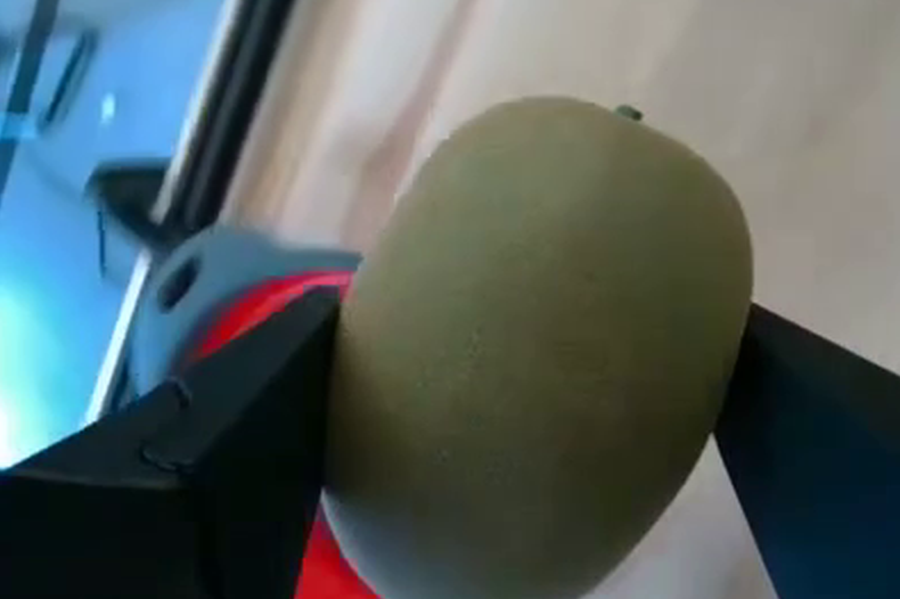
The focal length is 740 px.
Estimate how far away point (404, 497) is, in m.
0.090
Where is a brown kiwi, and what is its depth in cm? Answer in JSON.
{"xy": [552, 292], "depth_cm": 8.5}
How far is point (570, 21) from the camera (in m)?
0.325
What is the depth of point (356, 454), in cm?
9.3
